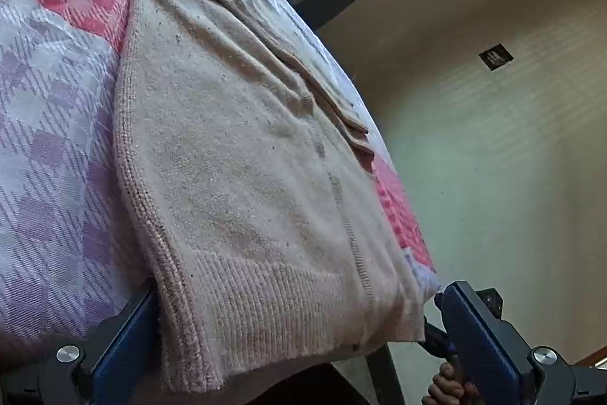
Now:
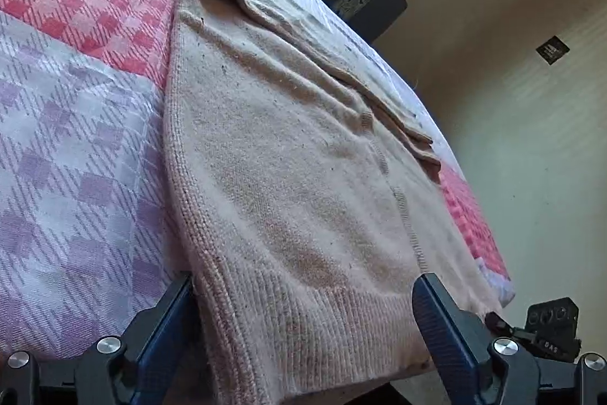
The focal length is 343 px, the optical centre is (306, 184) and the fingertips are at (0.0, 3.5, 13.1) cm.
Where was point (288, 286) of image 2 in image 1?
[230, 260]
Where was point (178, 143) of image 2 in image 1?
[128, 109]
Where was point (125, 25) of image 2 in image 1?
out of view
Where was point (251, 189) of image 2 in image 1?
[196, 160]
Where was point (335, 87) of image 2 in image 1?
[280, 69]
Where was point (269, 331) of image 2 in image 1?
[211, 306]
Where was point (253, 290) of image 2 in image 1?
[197, 262]
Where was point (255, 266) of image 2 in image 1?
[198, 237]
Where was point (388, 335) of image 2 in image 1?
[324, 313]
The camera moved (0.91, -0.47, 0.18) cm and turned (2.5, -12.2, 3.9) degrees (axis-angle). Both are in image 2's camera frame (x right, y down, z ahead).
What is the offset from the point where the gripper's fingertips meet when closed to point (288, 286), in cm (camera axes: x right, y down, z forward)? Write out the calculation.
Same point in image 1: (230, 260)
Lens distortion: too large to triangulate
Estimated depth ≈ 14.9 cm
Right of the camera ≈ -0.8 cm
Down from the camera ≈ 4.6 cm
Offset = (right, down, depth) − fingertips = (-0.8, 4.6, 14.9) − (0.0, 3.5, 13.1) = (-0.8, 1.1, 1.8) cm
Between the fingers? maybe
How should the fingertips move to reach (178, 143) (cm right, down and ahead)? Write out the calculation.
Same point in image 1: (128, 109)
Lens distortion: too large to triangulate
Estimated depth ≈ 14.4 cm
Right of the camera ≈ -5.7 cm
Down from the camera ≈ -1.8 cm
Offset = (right, down, depth) − fingertips = (-5.7, -1.8, 14.4) − (0.0, 3.5, 13.1) = (-5.7, -5.3, 1.3) cm
Between the fingers? no
